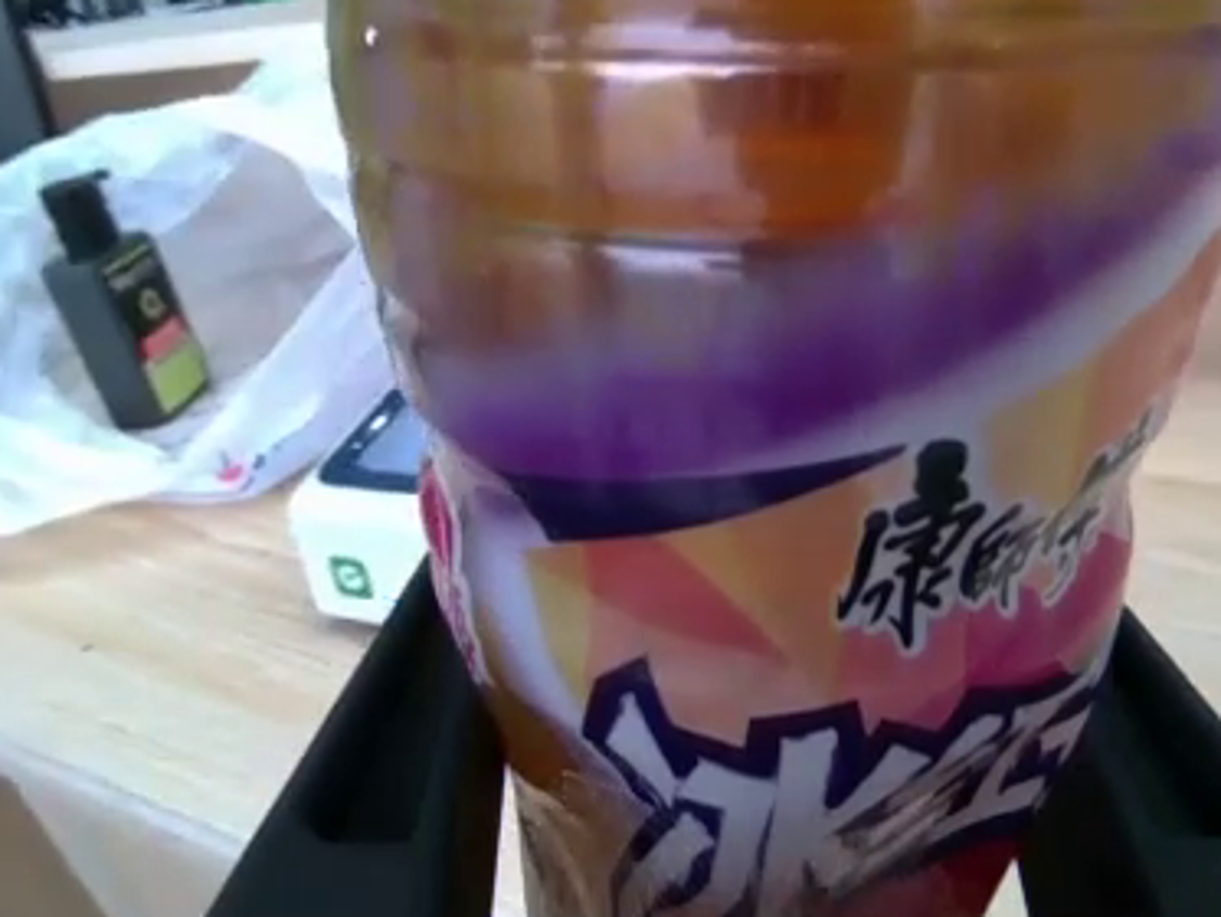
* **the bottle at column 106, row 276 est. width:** 60 millimetres
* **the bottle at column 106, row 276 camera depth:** 559 millimetres
